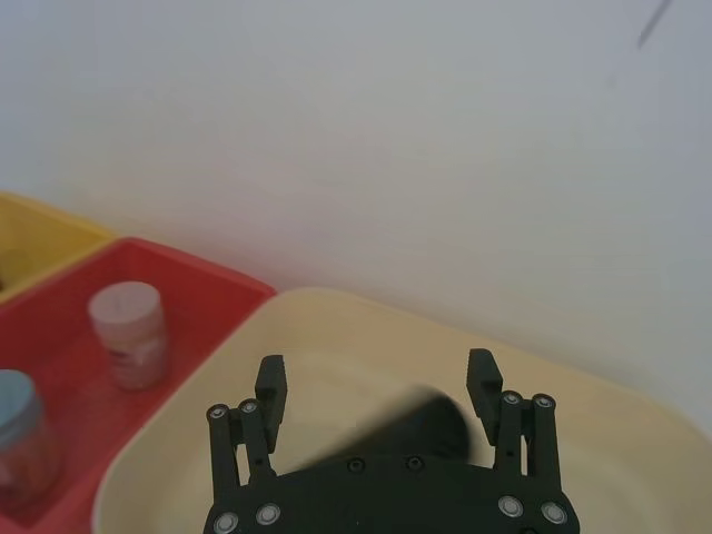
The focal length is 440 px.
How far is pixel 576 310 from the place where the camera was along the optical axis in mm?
338

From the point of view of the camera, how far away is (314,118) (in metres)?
0.323

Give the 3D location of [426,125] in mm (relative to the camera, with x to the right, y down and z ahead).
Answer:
(51, -97, 299)

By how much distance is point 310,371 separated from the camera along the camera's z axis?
0.383 metres

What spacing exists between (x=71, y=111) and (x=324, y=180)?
0.940ft

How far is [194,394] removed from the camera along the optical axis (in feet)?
0.958

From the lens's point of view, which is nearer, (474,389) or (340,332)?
(474,389)

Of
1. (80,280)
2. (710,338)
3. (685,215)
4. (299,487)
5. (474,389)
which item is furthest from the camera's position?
(80,280)

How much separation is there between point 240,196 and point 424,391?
0.777ft

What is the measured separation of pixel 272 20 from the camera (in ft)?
0.960

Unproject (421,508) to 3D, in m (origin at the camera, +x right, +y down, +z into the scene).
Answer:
(0.016, 0.055, 0.099)

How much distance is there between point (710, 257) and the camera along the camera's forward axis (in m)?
0.279

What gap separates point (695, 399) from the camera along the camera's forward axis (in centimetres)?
34.0

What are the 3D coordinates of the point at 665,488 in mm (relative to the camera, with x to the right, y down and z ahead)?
(206, 146, 286)

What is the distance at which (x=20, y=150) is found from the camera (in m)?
0.506

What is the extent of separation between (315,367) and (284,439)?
0.235 feet

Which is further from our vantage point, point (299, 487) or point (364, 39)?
point (364, 39)

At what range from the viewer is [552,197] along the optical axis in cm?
29.7

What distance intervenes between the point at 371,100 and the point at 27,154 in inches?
17.43

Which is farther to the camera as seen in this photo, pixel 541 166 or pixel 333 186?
pixel 333 186

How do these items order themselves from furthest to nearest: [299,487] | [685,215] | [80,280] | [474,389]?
1. [80,280]
2. [685,215]
3. [474,389]
4. [299,487]

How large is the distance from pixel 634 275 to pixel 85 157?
526 mm

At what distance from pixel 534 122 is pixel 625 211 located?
0.084 metres
